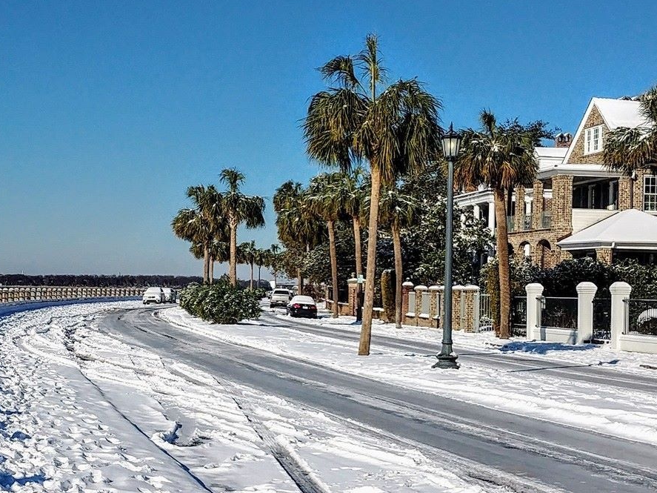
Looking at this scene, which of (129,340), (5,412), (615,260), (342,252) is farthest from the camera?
(342,252)

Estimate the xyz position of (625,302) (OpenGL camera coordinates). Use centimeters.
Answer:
(920, -177, -3217)

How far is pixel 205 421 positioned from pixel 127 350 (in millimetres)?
14281

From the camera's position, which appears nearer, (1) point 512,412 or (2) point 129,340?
(1) point 512,412

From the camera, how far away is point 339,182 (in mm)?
63739

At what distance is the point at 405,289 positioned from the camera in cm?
5018

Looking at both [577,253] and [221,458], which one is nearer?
[221,458]

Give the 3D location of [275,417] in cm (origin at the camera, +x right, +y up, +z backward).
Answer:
(-74, -239, -1381)

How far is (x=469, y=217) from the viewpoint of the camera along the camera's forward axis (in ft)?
192

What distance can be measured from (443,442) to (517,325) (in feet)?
97.7

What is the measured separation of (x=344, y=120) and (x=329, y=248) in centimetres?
3991

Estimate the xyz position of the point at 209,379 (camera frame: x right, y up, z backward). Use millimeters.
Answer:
(-2309, -2593, -19101)

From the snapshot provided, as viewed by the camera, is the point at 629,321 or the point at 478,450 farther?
the point at 629,321

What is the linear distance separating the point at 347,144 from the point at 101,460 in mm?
23407

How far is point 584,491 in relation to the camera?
9254mm

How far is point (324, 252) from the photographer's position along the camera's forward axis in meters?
75.5

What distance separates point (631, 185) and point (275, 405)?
4191cm

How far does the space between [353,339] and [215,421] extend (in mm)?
24309

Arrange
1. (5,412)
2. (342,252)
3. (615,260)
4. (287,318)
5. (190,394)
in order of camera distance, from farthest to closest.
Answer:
(342,252) → (287,318) → (615,260) → (190,394) → (5,412)

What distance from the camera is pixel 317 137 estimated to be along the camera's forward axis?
33170 mm

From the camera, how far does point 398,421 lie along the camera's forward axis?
1381 cm

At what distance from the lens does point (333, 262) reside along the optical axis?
65.2 meters

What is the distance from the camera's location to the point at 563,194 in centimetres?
5386
